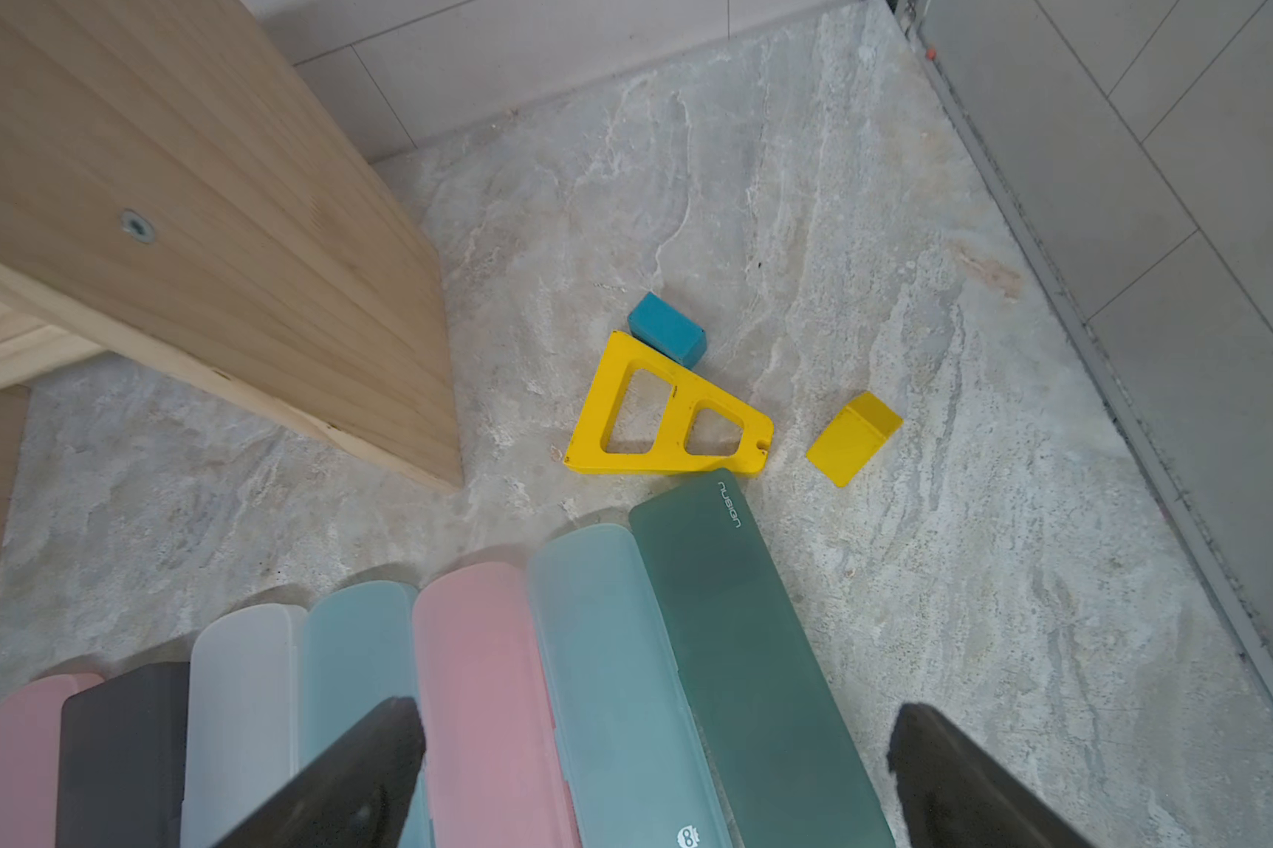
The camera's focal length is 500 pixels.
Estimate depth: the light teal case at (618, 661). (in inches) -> 11in
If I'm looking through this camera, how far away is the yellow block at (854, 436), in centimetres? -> 30cm
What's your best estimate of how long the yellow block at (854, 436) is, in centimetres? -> 5cm
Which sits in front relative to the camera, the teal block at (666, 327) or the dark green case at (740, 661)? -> The dark green case
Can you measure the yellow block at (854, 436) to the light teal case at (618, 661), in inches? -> 7in
